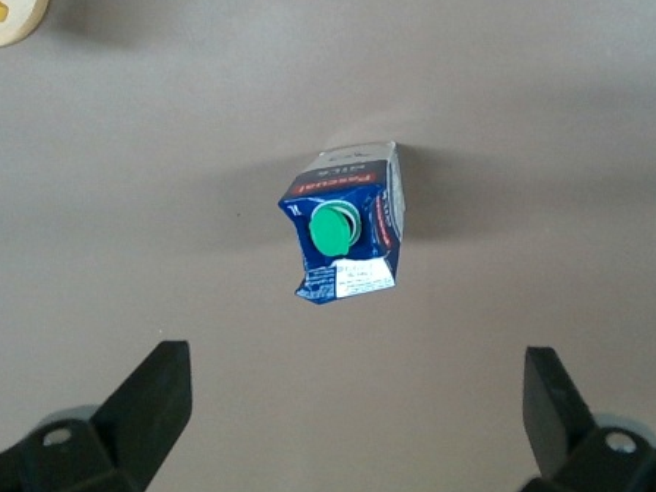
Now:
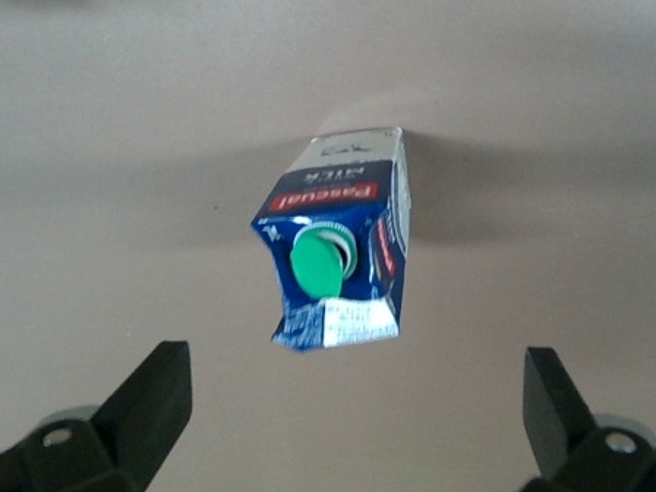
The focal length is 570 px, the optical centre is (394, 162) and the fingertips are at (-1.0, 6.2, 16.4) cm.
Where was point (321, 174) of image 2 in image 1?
[330, 171]
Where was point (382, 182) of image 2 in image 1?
[380, 172]
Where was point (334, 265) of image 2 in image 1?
[344, 229]
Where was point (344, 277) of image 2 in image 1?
[351, 242]
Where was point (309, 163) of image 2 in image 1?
[320, 165]
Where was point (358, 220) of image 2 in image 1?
[361, 198]
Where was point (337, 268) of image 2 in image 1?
[346, 232]
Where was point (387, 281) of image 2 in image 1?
[385, 248]
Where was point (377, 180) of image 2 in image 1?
[375, 171]
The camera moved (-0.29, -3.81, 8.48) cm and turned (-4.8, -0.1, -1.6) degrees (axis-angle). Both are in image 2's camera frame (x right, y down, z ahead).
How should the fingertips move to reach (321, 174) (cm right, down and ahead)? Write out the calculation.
Same point in image 1: (330, 171)
Lens distortion: small
Without the rotation = (330, 171) rotated by (4.8, 0.1, 1.6) degrees = (331, 121)
Disparity in y = 121 − 174 = -53 px
Pixels from centre = 121 − 162 = -41 px
Depth = (focal length × move down − pixels from centre × move ahead) ÷ disparity = (570 × (-3.81) − (-41) × 8.48) ÷ (-53) = (-2171.7 − (-347.68)) ÷ (-53) = -1824.02 ÷ (-53) = 34.4 cm
Right of the camera = (x − centre x) × depth ÷ focal length = (321 − 394) × 34.4 ÷ 570 = -4.4 cm
Down from the camera = (y − centre y) × depth ÷ focal length = (174 − 162) × 34.4 ÷ 570 = 0.7 cm
From the fingertips = (right, down, depth) − fingertips = (-4.4, 0.7, 34.4) − (-1.0, 6.2, 16.4) = (-3.4, -5.5, 18.0) cm
Is that point where the fingertips would close? no
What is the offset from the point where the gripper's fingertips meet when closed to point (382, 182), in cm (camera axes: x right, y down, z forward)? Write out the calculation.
Same point in image 1: (380, 172)
Lens distortion: small
Without the rotation = (380, 172) rotated by (4.8, 0.1, 1.6) degrees = (381, 124)
Disparity in y = 124 − 182 = -58 px
Pixels from centre = 124 − 162 = -38 px
Depth = (focal length × move down − pixels from centre × move ahead) ÷ disparity = (570 × (-3.81) − (-38) × 8.48) ÷ (-58) = (-2171.7 − (-322.24)) ÷ (-58) = -1849.46 ÷ (-58) = 31.9 cm
Right of the camera = (x − centre x) × depth ÷ focal length = (382 − 394) × 31.9 ÷ 570 = -0.7 cm
Down from the camera = (y − centre y) × depth ÷ focal length = (182 − 162) × 31.9 ÷ 570 = 1.1 cm
From the fingertips = (right, down, depth) − fingertips = (-0.7, 1.1, 31.9) − (-1.0, 6.2, 16.4) = (0.3, -5.1, 15.5) cm
Is that point where the fingertips would close? no
